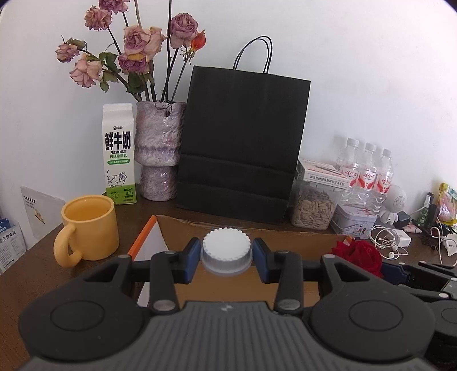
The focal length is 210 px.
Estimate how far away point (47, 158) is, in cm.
64.4
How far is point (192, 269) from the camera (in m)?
0.107
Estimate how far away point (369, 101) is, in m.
0.456
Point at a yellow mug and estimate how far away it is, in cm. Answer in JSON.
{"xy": [92, 225], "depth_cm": 26.4}
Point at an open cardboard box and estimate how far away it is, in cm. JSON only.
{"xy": [278, 241], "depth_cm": 32.9}
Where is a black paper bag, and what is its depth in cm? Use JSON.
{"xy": [243, 142], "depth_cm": 43.9}
